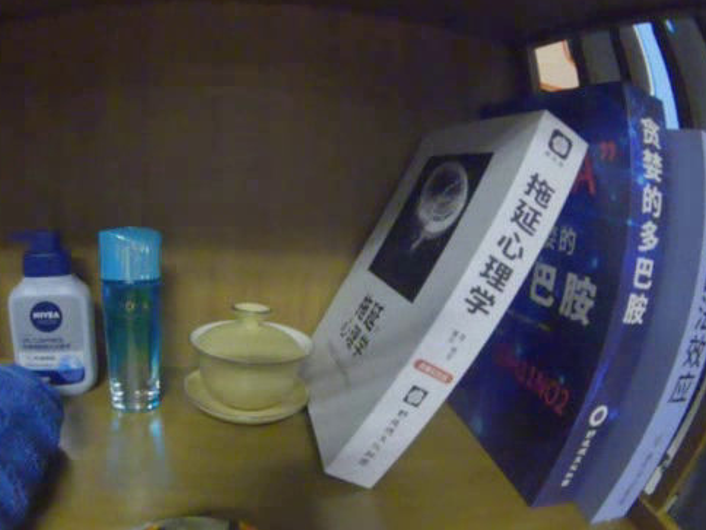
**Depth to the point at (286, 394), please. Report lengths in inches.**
11.8

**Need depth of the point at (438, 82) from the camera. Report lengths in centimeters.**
39.1

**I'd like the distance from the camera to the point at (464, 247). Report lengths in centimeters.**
24.1

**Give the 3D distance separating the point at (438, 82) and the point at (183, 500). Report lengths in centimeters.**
40.7

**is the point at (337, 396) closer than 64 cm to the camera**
Yes

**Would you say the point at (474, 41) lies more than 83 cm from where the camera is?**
No

